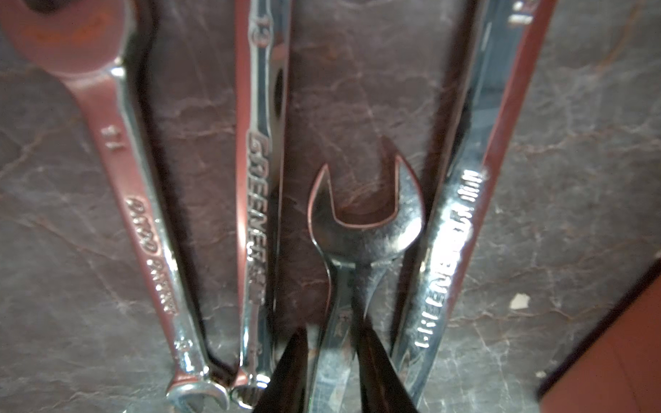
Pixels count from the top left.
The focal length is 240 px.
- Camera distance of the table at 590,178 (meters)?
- Approximately 0.068 meters.
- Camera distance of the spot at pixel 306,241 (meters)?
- Approximately 0.078 meters.
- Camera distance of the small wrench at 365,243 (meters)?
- Approximately 0.072 meters.
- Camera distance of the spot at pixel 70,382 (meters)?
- Approximately 0.109 meters.
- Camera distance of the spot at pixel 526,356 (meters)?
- Approximately 0.098 meters.
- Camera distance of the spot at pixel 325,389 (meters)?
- Approximately 0.098 meters.
